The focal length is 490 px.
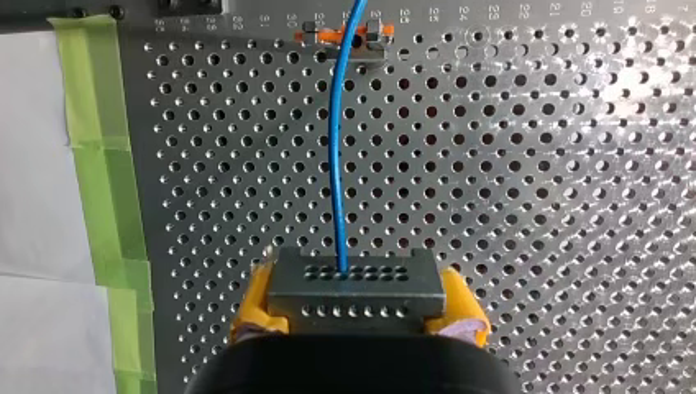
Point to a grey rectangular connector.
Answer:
(352,284)

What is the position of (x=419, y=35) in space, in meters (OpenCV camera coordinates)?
(0.048, -0.123, 0.346)

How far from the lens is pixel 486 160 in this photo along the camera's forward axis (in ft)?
1.184

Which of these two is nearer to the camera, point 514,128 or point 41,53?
point 514,128

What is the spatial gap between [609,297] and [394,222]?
17.2 centimetres

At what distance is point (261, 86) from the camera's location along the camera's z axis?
0.367 m

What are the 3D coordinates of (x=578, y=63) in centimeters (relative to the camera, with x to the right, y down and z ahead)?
(15.5, -10.0, 33.7)

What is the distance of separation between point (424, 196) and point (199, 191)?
0.179m

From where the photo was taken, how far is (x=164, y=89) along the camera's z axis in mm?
381

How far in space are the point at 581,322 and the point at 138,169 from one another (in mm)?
368

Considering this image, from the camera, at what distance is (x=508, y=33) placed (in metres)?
0.341

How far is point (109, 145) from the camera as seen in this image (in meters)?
0.394

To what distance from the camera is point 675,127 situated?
1.115 feet

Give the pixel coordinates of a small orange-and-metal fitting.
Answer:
(337,35)

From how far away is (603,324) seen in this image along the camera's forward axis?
382 millimetres

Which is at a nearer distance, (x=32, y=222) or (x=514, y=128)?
(x=514, y=128)

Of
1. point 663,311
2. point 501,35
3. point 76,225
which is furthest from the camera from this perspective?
point 76,225

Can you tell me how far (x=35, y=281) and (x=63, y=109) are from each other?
0.517ft

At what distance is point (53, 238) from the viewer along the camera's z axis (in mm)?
423
